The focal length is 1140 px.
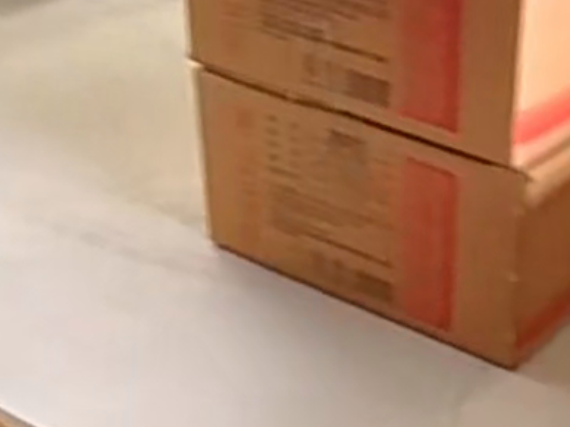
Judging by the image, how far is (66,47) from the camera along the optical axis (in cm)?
227.6

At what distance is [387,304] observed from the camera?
146.5 centimetres

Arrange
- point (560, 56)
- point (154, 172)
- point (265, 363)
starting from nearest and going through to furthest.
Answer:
point (560, 56) → point (265, 363) → point (154, 172)

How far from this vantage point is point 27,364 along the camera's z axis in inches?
52.87

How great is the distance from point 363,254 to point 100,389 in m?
0.365

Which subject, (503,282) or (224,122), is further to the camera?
(224,122)

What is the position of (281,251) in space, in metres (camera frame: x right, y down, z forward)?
(-0.003, 0.052, 1.561)

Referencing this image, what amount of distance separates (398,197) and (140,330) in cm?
35.7

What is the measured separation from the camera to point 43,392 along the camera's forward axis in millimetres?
1302

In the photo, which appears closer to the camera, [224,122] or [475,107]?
[475,107]

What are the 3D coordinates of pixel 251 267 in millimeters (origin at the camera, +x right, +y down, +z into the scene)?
(-43, 74, 1572)

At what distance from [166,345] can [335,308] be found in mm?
227

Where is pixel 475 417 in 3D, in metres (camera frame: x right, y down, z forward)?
(0.221, 0.237, 1.309)

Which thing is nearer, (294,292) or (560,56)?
(560,56)

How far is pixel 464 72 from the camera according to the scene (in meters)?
1.246

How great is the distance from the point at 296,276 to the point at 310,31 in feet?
1.212

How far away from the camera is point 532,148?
1.248 m

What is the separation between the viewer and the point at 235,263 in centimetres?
158.0

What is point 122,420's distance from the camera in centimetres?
128.8

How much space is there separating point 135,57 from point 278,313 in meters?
0.884

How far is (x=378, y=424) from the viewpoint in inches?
51.86

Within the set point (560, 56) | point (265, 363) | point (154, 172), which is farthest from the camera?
point (154, 172)

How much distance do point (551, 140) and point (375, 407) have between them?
0.373m
